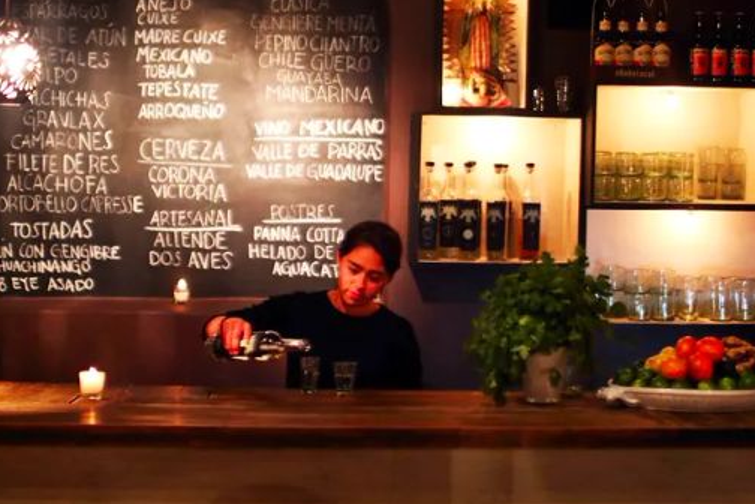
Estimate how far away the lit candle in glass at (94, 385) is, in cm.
314.5
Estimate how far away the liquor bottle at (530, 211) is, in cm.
459.8
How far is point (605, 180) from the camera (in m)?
4.609
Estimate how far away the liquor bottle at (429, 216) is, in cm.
451.6
